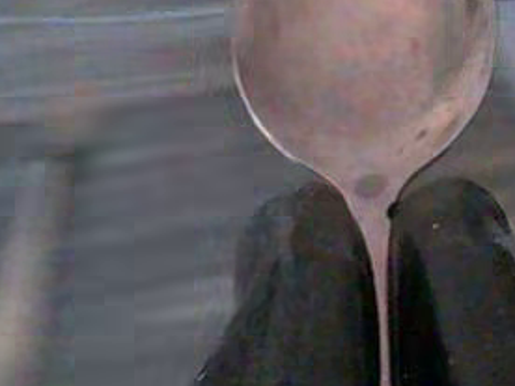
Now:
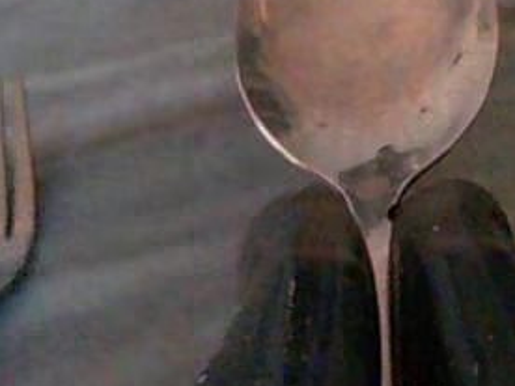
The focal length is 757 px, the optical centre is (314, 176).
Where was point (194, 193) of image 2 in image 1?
[161, 128]
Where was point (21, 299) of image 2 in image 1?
[78, 157]
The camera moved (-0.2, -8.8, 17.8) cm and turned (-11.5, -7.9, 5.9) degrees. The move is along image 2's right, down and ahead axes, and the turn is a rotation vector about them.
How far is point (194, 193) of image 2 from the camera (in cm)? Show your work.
Match in image 1: (161, 128)
Lens distortion: small
Without the rotation = (161, 128) rotated by (11.5, 7.9, -5.9) degrees = (252, -15)
Shift in y = -15 - 193 = -208 px
Pixels from centre = -15 - 176 = -191 px
Depth = (focal length · move down - pixels from centre · move ahead) / shift = (757 · (-8.8) - (-191) · 17.8) / (-208) = (-6661.6 - (-3399.8)) / (-208) = -3261.8 / (-208) = 15.7 cm
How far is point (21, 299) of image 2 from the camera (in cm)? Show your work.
Match in image 1: (78, 157)
Lens distortion: small
Without the rotation = (78, 157) rotated by (11.5, 7.9, -5.9) degrees = (176, 24)
Shift in y = 24 - 299 = -275 px
Pixels from centre = 24 - 176 = -152 px
Depth = (focal length · move down - pixels from centre · move ahead) / shift = (757 · (-8.8) - (-152) · 17.8) / (-275) = (-6661.6 - (-2705.6)) / (-275) = -3956 / (-275) = 14.4 cm
